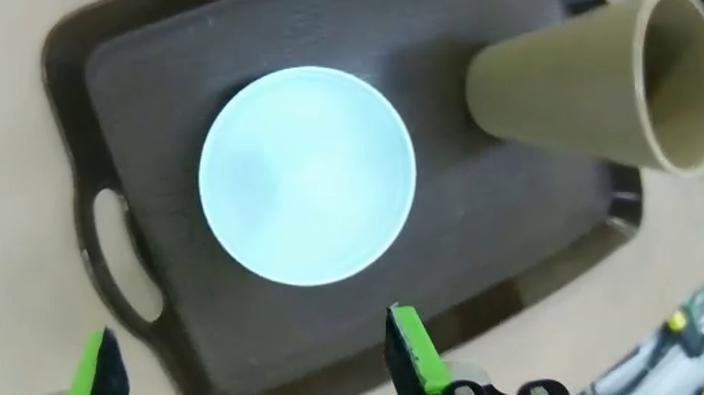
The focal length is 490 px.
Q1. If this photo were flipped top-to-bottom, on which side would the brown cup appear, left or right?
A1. right

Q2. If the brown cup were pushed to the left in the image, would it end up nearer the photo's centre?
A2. yes

